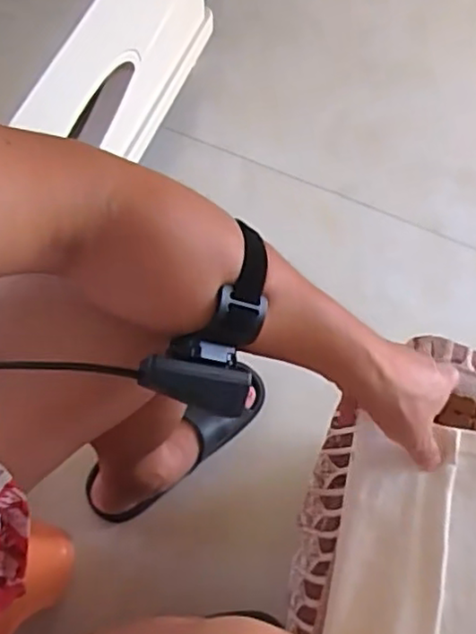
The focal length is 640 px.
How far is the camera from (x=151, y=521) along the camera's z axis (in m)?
0.894

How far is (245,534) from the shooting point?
0.846 meters

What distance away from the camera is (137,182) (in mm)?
373

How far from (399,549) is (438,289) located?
0.585 m

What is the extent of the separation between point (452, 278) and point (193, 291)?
29.04 inches

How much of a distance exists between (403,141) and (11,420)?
0.865m

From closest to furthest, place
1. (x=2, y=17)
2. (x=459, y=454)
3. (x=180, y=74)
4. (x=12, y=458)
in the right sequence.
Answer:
(x=12, y=458) < (x=459, y=454) < (x=2, y=17) < (x=180, y=74)

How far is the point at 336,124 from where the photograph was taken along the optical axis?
1095mm

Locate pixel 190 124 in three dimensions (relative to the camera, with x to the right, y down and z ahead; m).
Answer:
(-0.081, -0.328, 1.052)

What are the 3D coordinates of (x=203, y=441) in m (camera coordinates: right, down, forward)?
(-0.046, 0.162, 0.883)

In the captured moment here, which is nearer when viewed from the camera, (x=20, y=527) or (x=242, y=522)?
(x=20, y=527)

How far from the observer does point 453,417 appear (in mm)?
572

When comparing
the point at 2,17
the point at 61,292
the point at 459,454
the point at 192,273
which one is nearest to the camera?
the point at 192,273

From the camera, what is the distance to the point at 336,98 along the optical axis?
1090 millimetres

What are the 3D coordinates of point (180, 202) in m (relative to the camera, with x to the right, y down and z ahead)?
(-0.035, -0.070, 0.384)

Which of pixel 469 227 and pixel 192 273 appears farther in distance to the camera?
pixel 469 227

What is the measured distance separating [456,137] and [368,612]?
0.822 m

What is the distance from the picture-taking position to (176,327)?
41.2cm

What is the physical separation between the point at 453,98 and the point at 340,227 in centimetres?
31.0

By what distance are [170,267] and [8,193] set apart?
103mm

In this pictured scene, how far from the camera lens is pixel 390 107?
42.93 inches

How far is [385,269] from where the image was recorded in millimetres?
1052

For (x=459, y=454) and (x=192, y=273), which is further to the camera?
(x=459, y=454)
